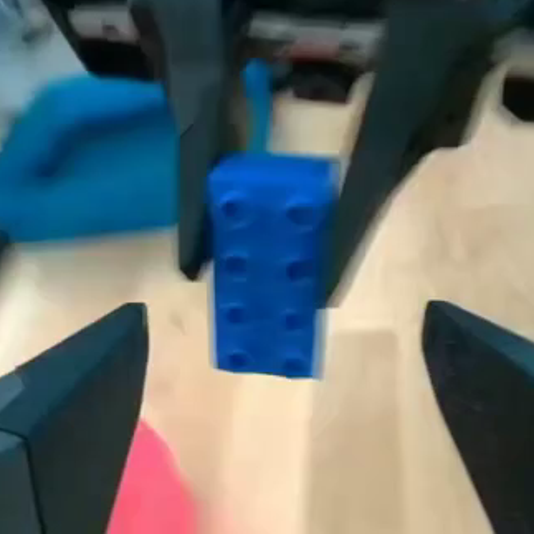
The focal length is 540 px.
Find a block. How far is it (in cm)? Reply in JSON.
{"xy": [271, 270], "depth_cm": 14.5}
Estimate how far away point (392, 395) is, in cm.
29.0
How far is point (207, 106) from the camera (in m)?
0.151
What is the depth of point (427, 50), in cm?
13.1
